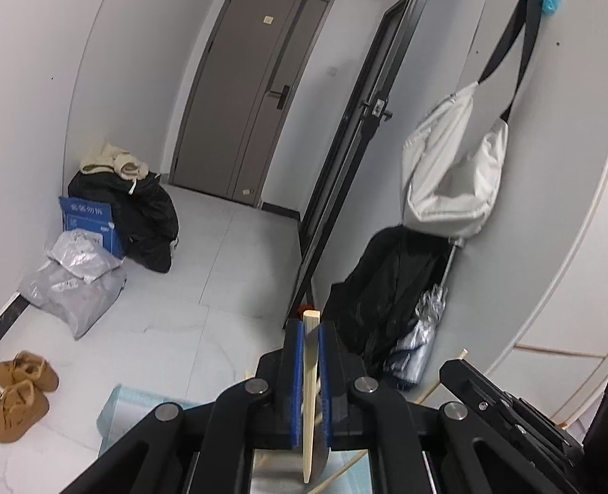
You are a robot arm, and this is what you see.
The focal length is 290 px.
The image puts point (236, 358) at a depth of 1.03 m.
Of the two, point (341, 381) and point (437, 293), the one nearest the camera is point (341, 381).
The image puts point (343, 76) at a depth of 2.08 m.
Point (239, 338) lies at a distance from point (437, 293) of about 0.85 m.
